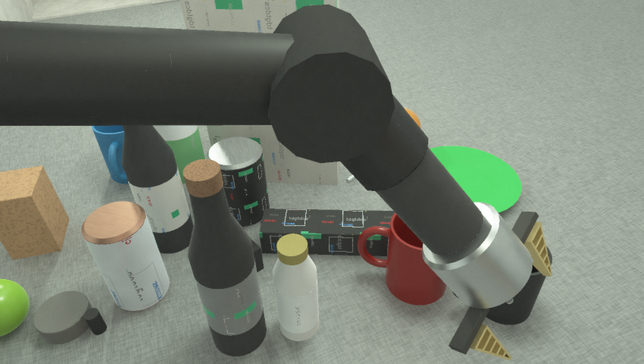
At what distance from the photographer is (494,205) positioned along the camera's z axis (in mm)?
662

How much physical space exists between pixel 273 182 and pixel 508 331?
1.300 ft

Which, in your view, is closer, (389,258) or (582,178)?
(389,258)

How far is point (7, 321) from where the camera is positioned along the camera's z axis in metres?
0.503

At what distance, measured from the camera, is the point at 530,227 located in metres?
0.357

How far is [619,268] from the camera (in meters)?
0.581

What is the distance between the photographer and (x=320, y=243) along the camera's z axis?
23.51 inches

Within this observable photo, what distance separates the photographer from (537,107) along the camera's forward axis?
0.896 meters

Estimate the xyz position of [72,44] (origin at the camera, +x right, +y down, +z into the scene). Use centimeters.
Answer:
(-11.9, -6.6, 22.0)

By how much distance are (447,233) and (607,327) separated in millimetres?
346

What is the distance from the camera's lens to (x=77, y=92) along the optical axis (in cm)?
22.1

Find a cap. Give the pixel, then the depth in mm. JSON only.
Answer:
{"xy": [95, 321], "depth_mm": 510}

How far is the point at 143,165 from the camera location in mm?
531

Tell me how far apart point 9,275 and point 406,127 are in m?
0.578

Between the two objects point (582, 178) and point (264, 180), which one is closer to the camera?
point (264, 180)

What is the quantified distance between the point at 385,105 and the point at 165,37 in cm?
11.8

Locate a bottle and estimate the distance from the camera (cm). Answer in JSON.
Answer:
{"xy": [223, 264], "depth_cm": 41.2}

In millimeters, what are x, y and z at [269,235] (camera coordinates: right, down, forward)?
(-67, 69, 592)

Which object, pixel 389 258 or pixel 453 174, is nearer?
pixel 389 258

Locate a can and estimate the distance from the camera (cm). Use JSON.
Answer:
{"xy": [242, 177], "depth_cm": 59.8}
